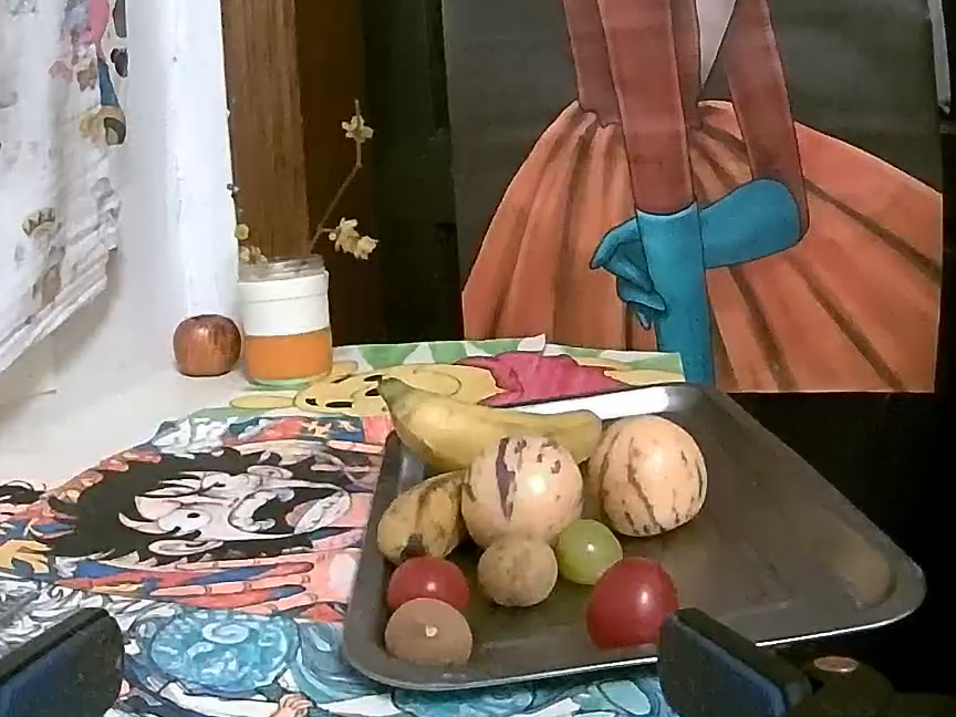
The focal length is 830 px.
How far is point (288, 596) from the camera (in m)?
0.331
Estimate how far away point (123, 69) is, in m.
0.722
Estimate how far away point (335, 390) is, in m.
0.695
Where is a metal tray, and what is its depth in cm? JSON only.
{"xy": [782, 560], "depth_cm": 29.7}
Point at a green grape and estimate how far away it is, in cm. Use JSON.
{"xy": [586, 550], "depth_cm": 30.7}
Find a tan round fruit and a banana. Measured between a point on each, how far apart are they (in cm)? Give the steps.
Tan round fruit: at (525, 485), depth ≈ 31.8 cm
Banana: at (445, 429), depth ≈ 37.5 cm
Offset across the image ≈ 3.4 cm
Depth offset = 37.5 - 31.8 = 5.7 cm
Straight-line distance = √(offset across the image² + depth offset²) = √(3.4² + 5.7²) = 6.6 cm
